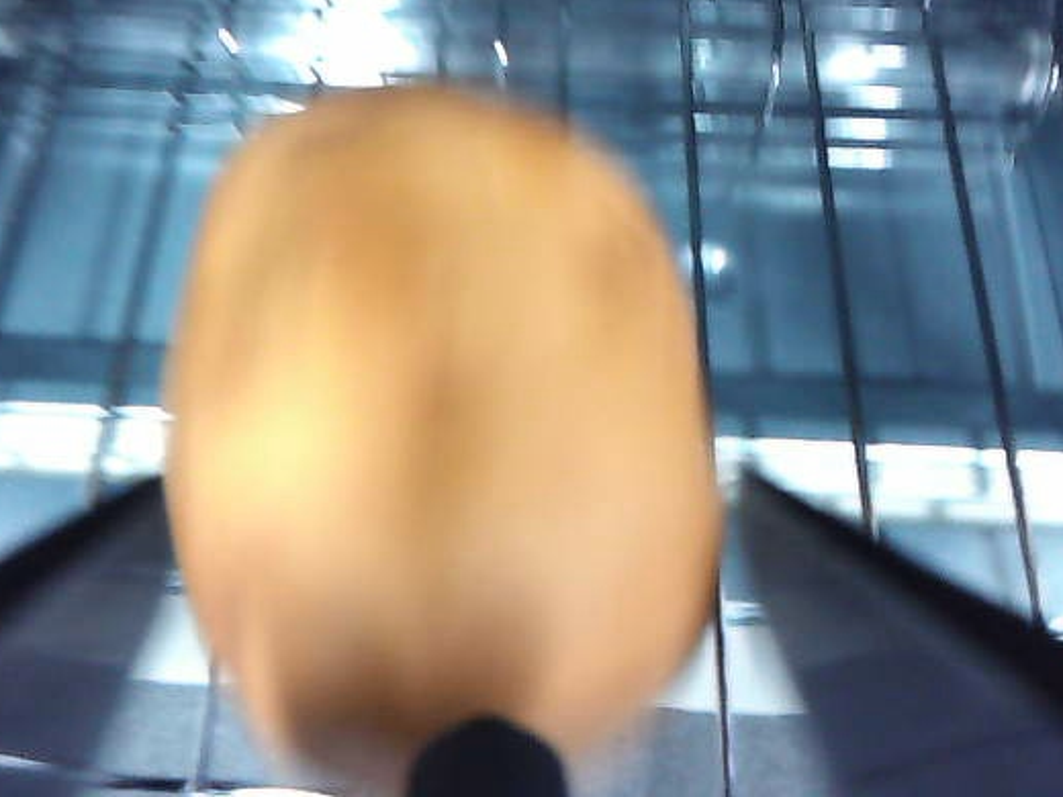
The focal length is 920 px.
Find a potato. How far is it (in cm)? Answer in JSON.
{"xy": [444, 432], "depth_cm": 8.2}
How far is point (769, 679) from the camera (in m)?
0.197
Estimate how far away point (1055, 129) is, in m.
0.221
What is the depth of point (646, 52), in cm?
24.0
